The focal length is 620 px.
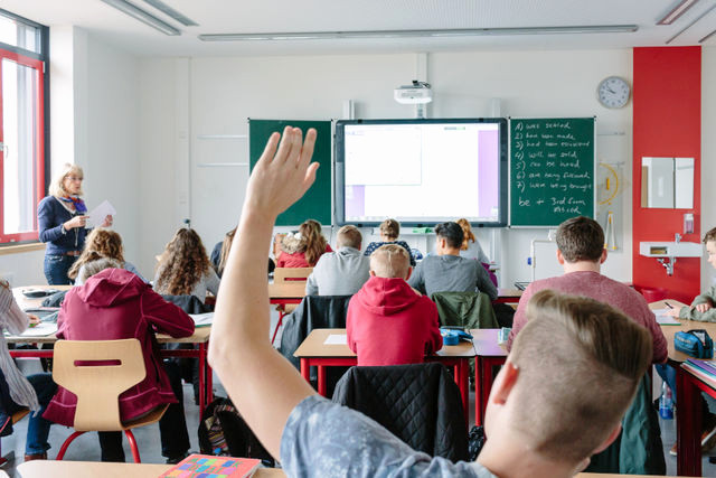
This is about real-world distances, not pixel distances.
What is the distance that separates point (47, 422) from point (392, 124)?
194 inches

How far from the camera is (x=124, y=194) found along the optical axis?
723 cm

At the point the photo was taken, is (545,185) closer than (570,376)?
No

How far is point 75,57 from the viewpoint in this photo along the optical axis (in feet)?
20.3

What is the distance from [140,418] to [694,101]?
6686mm

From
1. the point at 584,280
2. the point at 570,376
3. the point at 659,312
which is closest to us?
the point at 570,376

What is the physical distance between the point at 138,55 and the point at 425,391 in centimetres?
663

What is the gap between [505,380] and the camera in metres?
0.71

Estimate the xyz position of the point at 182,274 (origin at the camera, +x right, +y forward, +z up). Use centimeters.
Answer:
(-108, 379, -22)

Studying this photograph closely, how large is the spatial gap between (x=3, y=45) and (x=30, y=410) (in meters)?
4.26

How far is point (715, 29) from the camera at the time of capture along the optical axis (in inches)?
244

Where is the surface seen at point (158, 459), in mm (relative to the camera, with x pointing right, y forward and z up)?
(-1027, 3164, -1134)

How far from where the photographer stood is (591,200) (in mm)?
6891

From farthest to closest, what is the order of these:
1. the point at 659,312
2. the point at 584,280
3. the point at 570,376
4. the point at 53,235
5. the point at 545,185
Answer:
the point at 545,185 > the point at 53,235 > the point at 659,312 > the point at 584,280 > the point at 570,376

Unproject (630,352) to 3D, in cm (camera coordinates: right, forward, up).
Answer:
(30, 69, -13)

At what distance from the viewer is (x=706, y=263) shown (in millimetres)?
7059

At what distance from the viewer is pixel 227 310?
723 millimetres

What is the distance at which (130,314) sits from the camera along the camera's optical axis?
2703 mm

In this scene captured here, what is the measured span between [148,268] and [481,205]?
13.5 ft

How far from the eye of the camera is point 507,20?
5.96 metres

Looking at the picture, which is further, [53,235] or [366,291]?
[53,235]

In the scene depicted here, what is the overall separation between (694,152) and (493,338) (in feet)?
17.0

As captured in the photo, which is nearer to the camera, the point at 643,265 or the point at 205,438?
the point at 205,438
